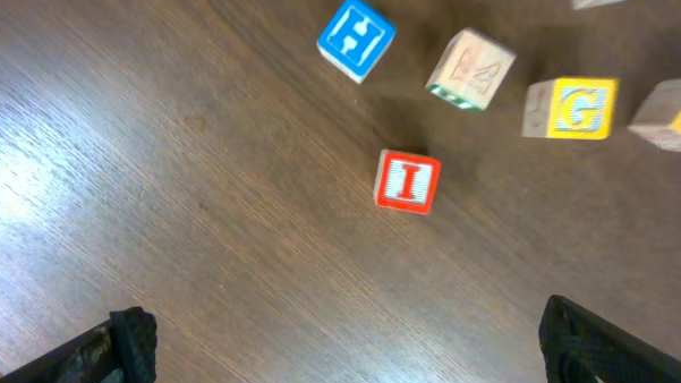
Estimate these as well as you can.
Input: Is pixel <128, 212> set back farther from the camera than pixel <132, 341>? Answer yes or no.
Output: yes
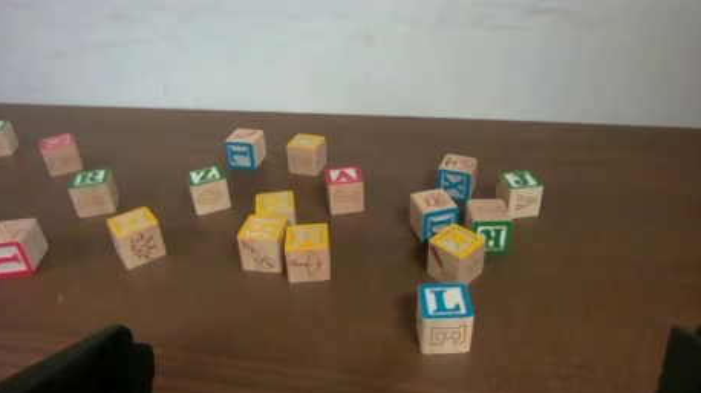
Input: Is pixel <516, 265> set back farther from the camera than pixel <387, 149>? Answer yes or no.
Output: no
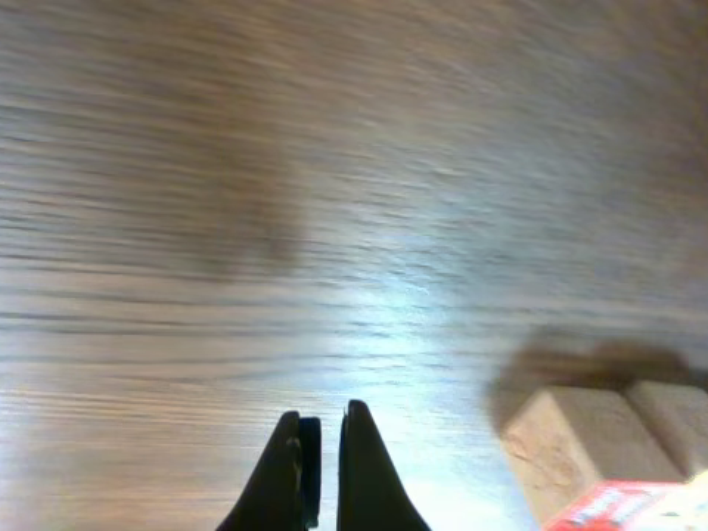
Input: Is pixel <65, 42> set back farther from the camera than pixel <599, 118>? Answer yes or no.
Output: no
